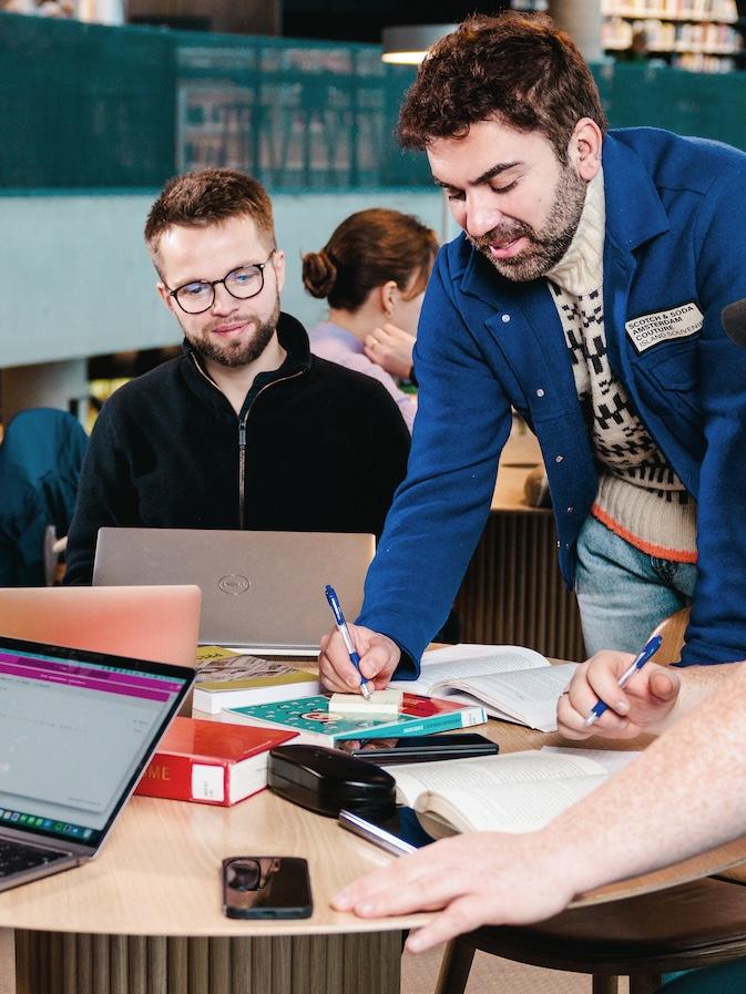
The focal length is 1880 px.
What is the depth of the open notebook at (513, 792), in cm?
183.6
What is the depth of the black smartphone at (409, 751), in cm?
196.9
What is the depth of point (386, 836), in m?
1.739
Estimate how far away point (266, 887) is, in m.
1.574
